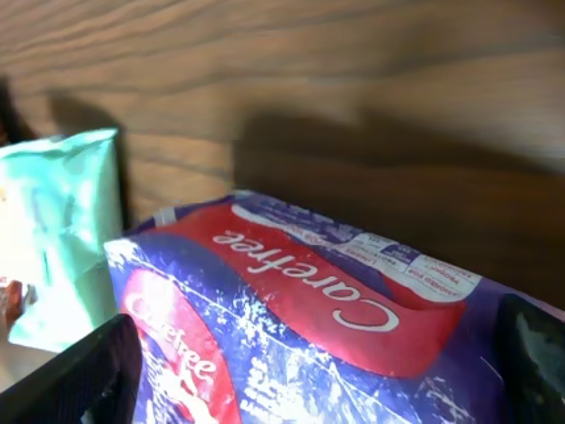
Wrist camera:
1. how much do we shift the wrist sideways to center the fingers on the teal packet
11.8 centimetres to the left
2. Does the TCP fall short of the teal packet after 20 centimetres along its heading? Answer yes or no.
no
